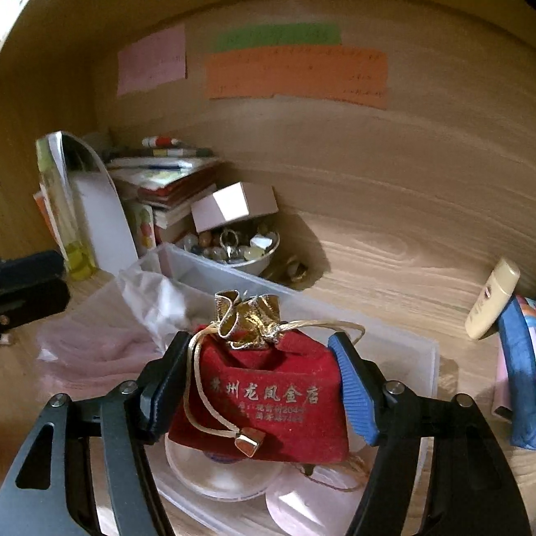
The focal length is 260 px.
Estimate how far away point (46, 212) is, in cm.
29.9
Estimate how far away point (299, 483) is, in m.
0.09
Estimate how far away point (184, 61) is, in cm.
22.9
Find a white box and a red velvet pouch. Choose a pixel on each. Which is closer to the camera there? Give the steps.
White box: pixel (238, 201), depth ≈ 24.0 cm
Red velvet pouch: pixel (282, 389), depth ≈ 8.9 cm
Compare the depths: 8.9 < 24.0
Answer: red velvet pouch
